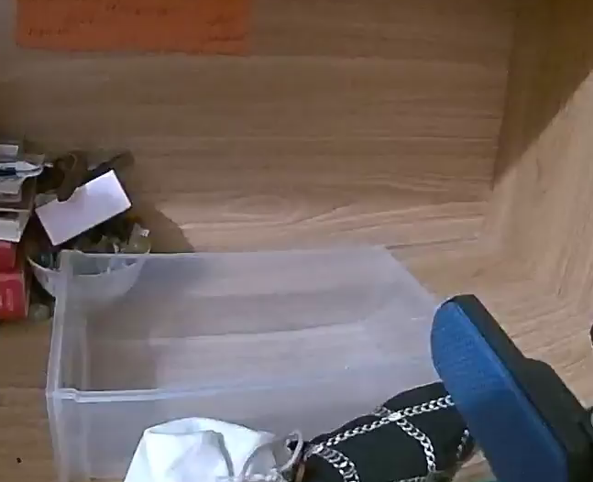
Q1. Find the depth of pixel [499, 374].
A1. The camera is 9.1 centimeters from pixel [499, 374].

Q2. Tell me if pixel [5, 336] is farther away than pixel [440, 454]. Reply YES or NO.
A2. YES

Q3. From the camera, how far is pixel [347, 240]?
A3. Around 61.3 centimeters.

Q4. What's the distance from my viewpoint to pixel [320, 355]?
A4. Maybe 44.6 centimeters.

